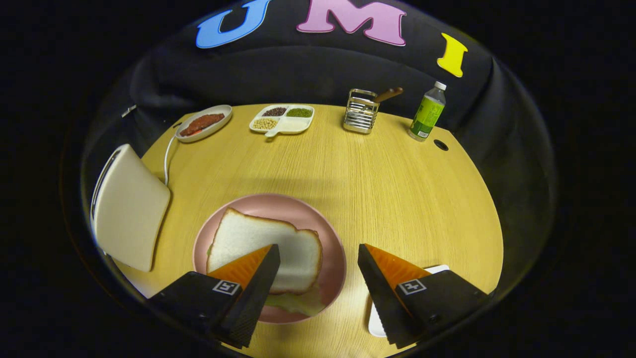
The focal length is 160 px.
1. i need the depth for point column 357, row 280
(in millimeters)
Approximately 177 mm.
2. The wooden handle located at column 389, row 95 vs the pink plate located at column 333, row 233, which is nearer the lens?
The pink plate.
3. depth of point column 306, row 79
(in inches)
Approximately 17.0 in.
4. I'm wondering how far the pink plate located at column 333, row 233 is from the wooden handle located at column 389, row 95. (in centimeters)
Approximately 30.0 cm.
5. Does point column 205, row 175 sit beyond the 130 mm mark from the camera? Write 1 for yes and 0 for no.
1
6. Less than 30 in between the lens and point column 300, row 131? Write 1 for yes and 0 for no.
1
